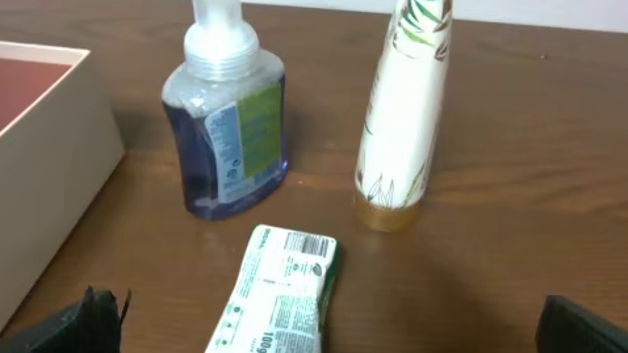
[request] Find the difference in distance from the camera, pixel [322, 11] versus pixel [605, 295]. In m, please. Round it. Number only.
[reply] 0.31
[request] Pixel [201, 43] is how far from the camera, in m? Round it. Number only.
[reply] 0.23
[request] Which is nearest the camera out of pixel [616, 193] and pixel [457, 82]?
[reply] pixel [616, 193]
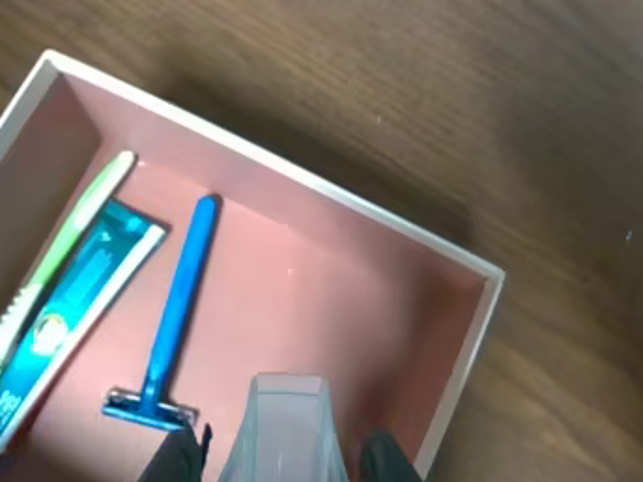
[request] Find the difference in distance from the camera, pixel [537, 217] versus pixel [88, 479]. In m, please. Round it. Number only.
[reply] 0.06
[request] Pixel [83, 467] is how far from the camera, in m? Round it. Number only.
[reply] 0.27
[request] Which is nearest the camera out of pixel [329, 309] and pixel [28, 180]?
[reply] pixel [28, 180]
